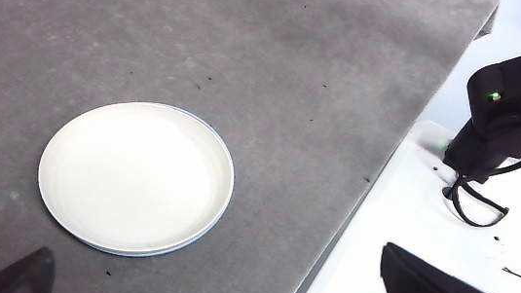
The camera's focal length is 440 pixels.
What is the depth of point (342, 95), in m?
0.626
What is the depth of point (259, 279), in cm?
44.8
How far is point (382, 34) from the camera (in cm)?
72.3
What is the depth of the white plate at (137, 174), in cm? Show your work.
Physical size ≈ 21.1 cm
Edges: (38, 179), (233, 179)
Apparent size = 233 - 38 = 195 px
Depth = focal length × physical size / apparent size = 440 × 21.1 / 195 = 47.6 cm
